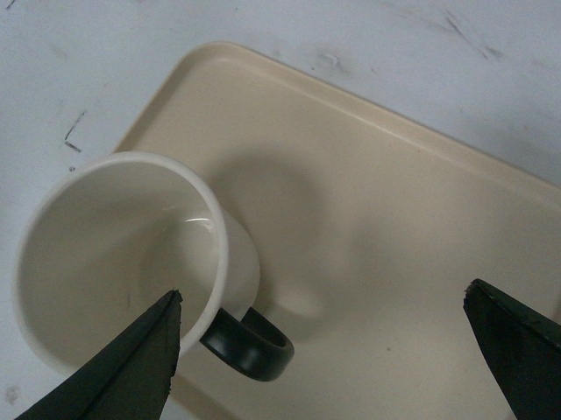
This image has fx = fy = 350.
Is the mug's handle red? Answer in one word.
Black.
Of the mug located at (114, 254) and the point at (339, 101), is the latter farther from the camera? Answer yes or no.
Yes.
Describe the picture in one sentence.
A pale mug with a dark handle lies on its side on a beige tray on a scuffed white surface, with dark gripper fingers at the edges.
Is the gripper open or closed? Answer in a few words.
It is open.
